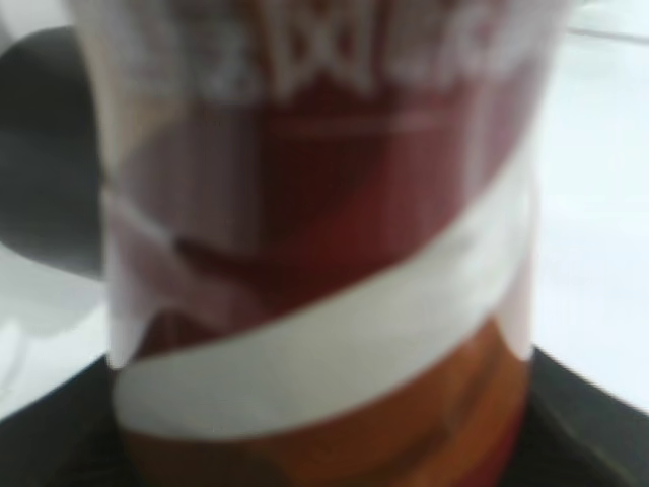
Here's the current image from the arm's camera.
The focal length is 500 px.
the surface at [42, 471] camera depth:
5.7 cm
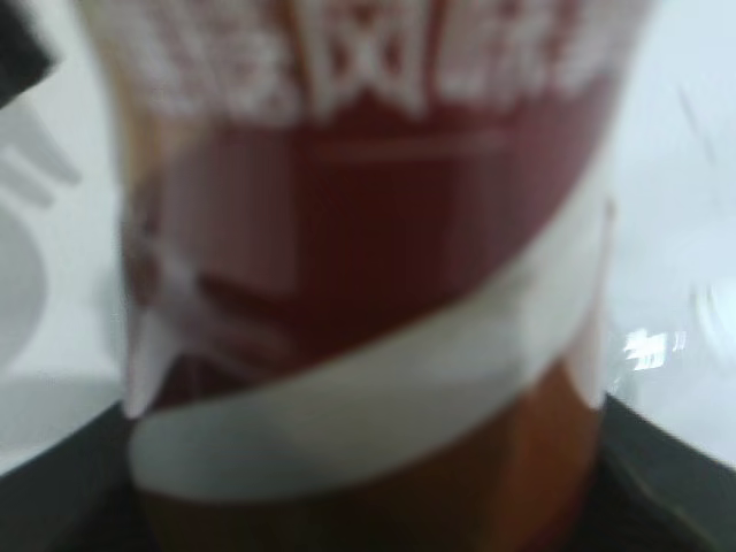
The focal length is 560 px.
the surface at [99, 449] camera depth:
7.7 cm
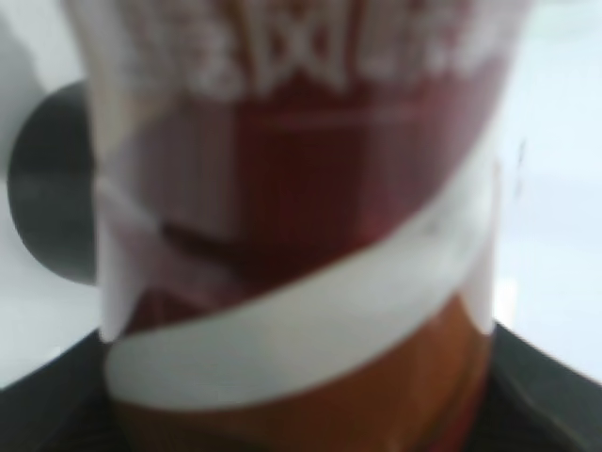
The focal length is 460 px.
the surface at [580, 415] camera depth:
6.1 cm
